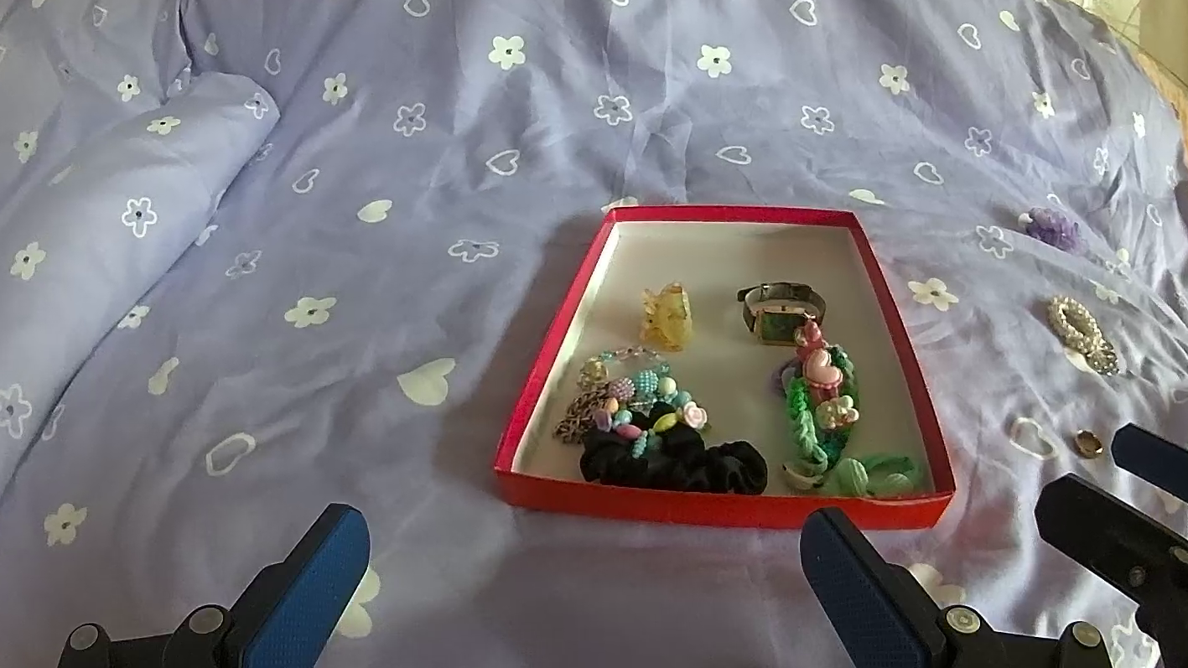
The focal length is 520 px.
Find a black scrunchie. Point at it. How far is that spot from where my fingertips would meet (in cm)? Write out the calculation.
Where the fingertips would meet: at (584, 497), depth ≈ 13.1 cm
Black scrunchie: at (681, 463), depth ≈ 22.9 cm
Forward = object depth - fingertip depth = 22.9 - 13.1 = 9.8 cm
Right of the fingertips ≈ 4.4 cm
Down from the fingertips ≈ 1.1 cm
Straight-line distance = √(forward² + right² + down²) = √(9.8² + 4.4² + 1.1²) = 10.8 cm
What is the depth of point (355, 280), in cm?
39.5
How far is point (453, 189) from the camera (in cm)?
49.9
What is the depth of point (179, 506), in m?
0.226
